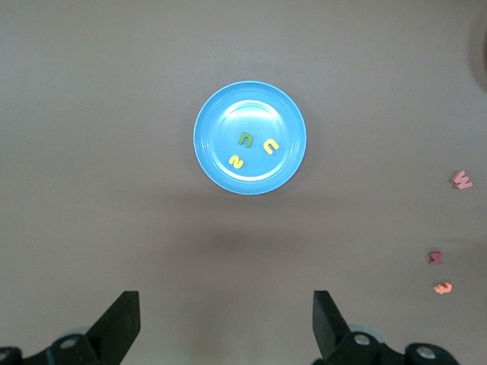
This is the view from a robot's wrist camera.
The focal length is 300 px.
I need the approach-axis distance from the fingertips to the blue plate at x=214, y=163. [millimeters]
378 mm
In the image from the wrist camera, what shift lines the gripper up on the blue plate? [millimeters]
left 48 mm and up 69 mm
